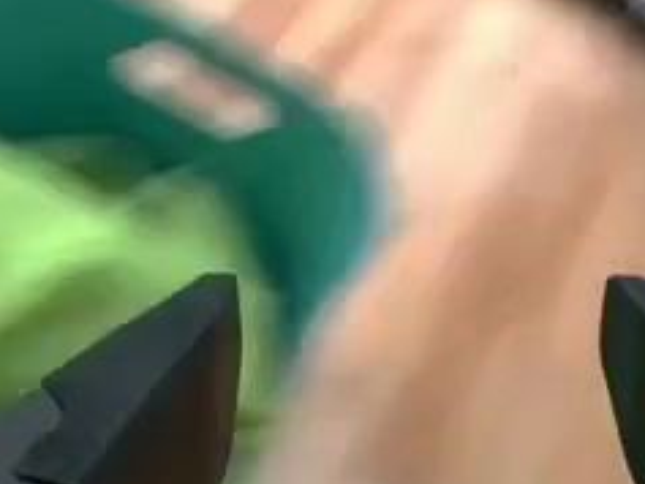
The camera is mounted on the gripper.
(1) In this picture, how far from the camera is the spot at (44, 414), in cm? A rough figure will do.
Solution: 7
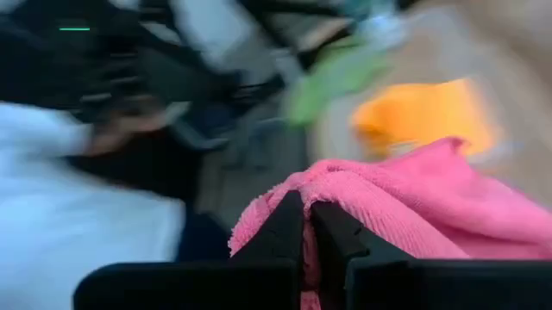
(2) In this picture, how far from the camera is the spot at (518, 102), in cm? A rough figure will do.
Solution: 39
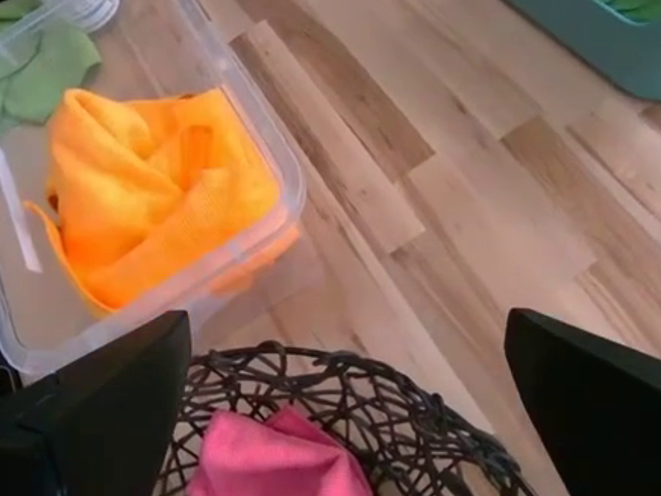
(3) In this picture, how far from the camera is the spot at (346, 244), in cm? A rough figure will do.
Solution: 39
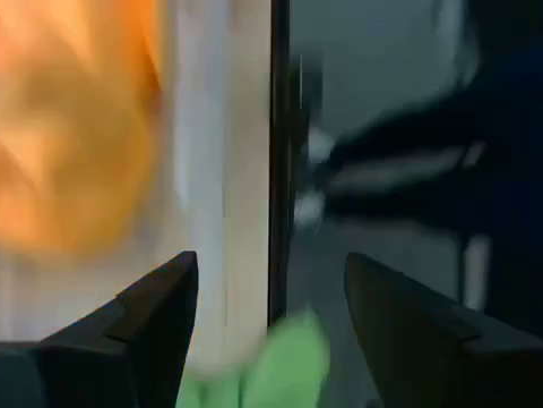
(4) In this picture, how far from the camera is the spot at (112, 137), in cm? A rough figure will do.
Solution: 21
